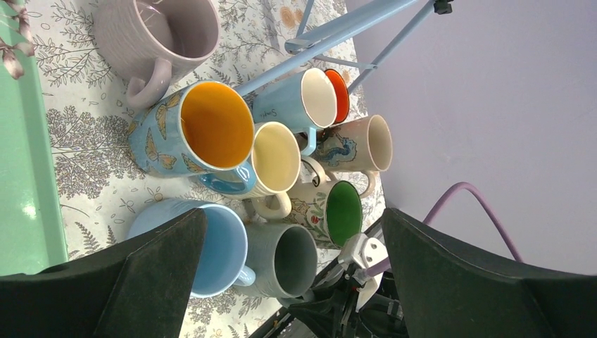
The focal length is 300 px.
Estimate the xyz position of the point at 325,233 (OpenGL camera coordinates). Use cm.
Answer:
(3.5, -8.3, -41.2)

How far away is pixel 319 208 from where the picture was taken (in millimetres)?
416

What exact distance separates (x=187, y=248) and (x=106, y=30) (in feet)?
0.905

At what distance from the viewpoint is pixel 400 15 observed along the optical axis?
707 millimetres

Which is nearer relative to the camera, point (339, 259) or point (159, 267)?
point (159, 267)

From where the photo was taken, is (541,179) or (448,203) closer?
(541,179)

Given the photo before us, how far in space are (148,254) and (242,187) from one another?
0.240 metres

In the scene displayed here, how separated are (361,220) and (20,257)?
40.3cm

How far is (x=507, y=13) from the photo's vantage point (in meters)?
0.592

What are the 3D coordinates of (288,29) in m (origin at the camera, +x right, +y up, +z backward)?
(-0.022, 0.261, -0.553)

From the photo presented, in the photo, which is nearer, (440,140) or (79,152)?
(79,152)

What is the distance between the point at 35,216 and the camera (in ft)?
0.849

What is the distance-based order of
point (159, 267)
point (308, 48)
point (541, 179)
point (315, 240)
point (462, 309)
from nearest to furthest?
point (462, 309) → point (159, 267) → point (308, 48) → point (315, 240) → point (541, 179)

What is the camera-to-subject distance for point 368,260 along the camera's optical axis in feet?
1.056

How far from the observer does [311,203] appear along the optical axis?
426 millimetres

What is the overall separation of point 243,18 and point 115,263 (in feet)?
1.557

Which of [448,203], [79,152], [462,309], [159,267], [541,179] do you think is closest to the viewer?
[462,309]

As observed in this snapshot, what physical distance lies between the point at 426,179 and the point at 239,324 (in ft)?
1.962

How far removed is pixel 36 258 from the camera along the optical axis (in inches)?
10.13

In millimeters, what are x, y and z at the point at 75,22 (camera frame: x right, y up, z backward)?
(-223, 148, -297)

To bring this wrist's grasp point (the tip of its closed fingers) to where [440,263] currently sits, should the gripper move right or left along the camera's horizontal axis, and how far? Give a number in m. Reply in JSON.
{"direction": "right", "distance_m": 0.044}

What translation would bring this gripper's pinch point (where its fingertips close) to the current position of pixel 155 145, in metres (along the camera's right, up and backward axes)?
(-0.132, 0.044, -0.132)

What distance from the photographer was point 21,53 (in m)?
0.258

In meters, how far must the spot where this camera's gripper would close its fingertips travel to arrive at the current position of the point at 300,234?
0.272

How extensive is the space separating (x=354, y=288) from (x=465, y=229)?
571 mm

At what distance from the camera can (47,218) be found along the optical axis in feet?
0.856

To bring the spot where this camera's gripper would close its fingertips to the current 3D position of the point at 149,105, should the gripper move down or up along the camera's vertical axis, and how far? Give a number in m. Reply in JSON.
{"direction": "up", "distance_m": 0.085}
